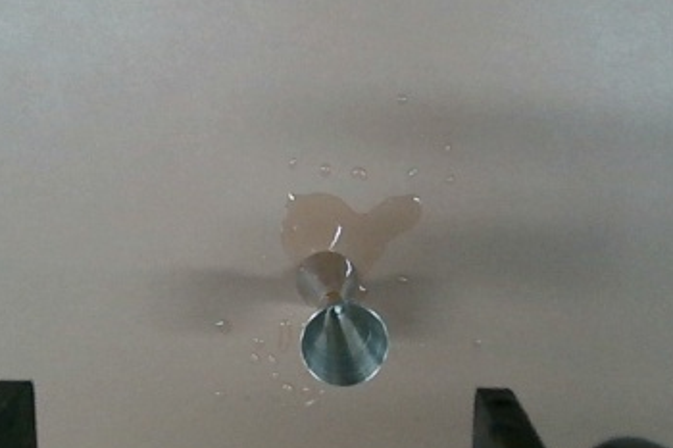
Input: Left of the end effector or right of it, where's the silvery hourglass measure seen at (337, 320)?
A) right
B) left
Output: A
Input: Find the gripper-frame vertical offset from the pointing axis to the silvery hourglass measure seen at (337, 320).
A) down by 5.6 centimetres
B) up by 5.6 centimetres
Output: A
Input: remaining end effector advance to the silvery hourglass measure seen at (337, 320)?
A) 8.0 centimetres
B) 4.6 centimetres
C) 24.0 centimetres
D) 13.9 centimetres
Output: C
